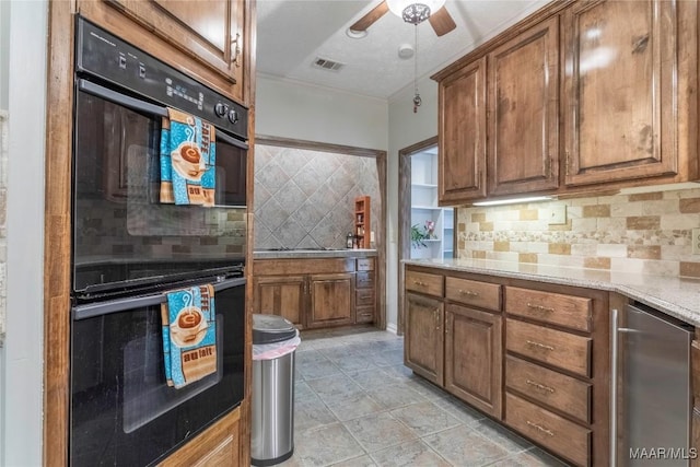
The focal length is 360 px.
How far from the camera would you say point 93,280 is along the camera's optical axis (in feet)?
2.63

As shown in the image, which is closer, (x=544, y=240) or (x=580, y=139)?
(x=580, y=139)

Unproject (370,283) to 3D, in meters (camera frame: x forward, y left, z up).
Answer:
(4.38, -0.24, -0.61)

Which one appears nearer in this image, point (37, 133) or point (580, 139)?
point (37, 133)

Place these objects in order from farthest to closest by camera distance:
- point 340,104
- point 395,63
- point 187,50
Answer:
point 340,104 > point 395,63 > point 187,50

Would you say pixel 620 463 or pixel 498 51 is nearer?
pixel 620 463

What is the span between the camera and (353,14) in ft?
8.71

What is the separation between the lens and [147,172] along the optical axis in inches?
36.2

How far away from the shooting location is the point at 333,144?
13.4 feet

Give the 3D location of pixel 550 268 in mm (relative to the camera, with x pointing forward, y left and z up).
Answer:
(2182, -1204, -210)

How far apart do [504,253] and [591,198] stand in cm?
74

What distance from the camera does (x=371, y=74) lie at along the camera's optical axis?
12.0 ft

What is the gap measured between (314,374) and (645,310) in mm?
2249

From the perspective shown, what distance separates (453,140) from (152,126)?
2.27 meters

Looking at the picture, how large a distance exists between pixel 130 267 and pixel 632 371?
1.74m

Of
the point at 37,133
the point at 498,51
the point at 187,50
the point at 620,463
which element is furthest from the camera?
the point at 498,51

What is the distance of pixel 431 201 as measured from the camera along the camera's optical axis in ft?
18.8

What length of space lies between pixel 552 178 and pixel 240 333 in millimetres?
1863

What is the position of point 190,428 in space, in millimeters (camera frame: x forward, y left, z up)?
(1051, 460, -562)

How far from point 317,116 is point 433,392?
297 centimetres

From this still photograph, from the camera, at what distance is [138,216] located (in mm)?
898

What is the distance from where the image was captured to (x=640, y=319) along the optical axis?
1338 mm

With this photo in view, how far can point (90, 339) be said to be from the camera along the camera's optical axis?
798 millimetres
